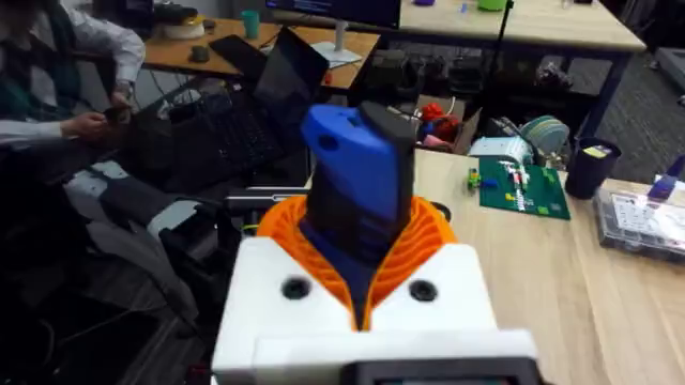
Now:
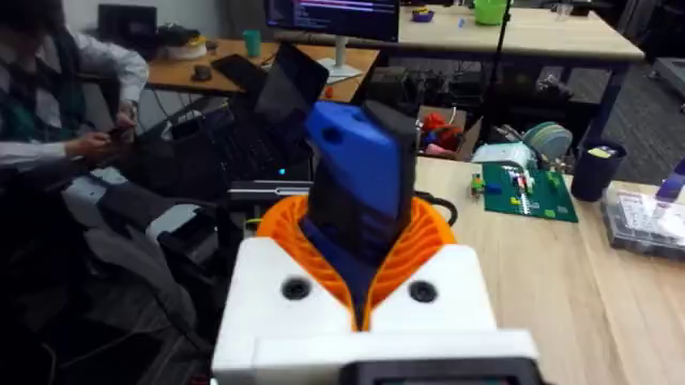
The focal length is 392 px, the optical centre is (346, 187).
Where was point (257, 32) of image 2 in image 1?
[256, 13]
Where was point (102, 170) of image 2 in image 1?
[103, 164]
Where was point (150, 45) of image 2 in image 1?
[146, 23]
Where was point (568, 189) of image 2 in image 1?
[563, 187]
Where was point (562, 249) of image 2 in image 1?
[553, 247]
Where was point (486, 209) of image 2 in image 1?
[481, 204]
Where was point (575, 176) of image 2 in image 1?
[569, 174]
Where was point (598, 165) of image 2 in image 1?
[593, 164]
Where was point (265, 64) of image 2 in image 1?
[265, 47]
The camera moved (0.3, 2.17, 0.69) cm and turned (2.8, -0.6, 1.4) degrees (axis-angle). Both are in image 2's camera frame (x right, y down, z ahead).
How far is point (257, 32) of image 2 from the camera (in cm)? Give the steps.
Match in image 1: (256, 13)
Lens distortion: small
With the camera's turn undone = (256, 13) rotated by (-2.8, 0.6, -1.4) degrees = (258, 38)
Shift in y = 38 - 32 = 6 px, too small to triangulate
Estimated depth ~ 184.3 cm
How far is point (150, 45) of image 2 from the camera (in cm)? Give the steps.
Match in image 1: (146, 23)
Lens distortion: small
With the camera's turn undone = (146, 23) rotated by (-2.8, 0.6, -1.4) degrees = (151, 51)
Shift in y = 51 - 45 = 6 px, too small to triangulate
Estimated depth ~ 194.9 cm
